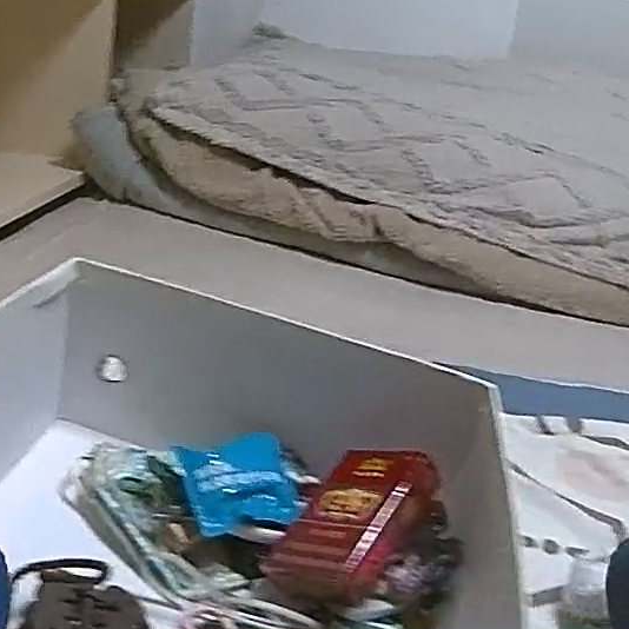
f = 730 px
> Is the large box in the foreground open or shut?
Open
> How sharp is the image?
Somewhat blurry and soft
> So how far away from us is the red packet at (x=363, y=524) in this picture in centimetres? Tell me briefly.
Its depth is about 33.5 centimetres.
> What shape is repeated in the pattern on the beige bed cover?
Diamonds
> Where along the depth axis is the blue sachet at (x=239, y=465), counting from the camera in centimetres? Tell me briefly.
About 39.0 centimetres.
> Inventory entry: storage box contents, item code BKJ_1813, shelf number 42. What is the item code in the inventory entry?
The item code is BKJ_1813.
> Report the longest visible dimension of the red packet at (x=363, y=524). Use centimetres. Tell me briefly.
Around 9.8 centimetres long.
